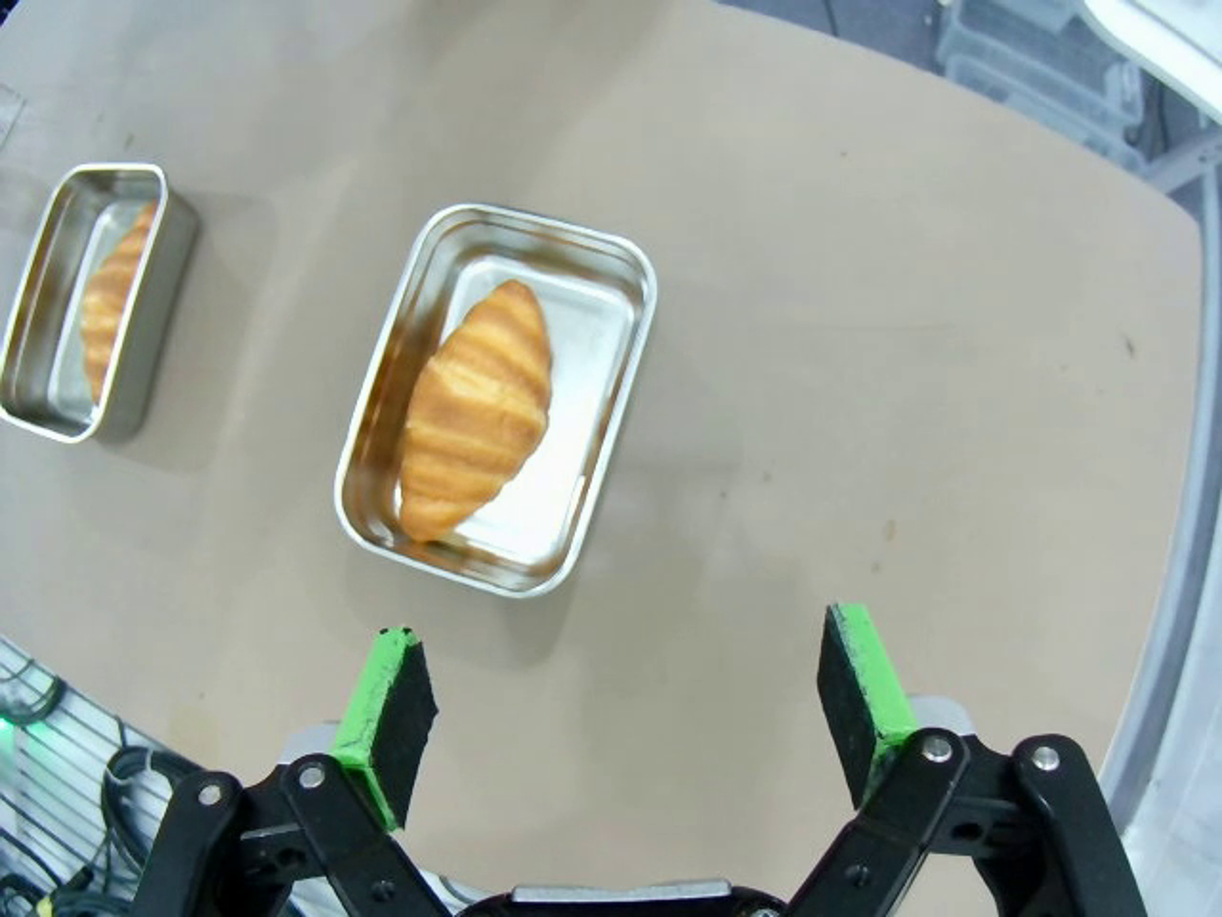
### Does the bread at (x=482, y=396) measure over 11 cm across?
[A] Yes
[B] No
B

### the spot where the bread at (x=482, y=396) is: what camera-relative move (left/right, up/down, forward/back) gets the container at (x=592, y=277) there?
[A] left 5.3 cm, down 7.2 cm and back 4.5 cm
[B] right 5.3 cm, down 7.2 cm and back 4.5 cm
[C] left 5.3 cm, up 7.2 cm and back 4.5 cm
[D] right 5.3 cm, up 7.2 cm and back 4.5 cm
A

